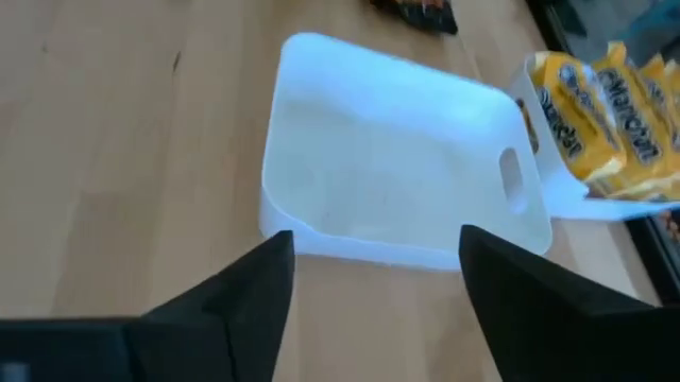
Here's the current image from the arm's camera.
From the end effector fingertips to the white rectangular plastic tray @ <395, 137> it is 0.23 m.
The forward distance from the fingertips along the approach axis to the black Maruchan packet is 0.36 m.
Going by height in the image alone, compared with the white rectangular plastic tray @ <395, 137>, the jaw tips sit lower.
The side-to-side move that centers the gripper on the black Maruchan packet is 0.11 m to the right.
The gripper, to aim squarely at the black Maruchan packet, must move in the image up.
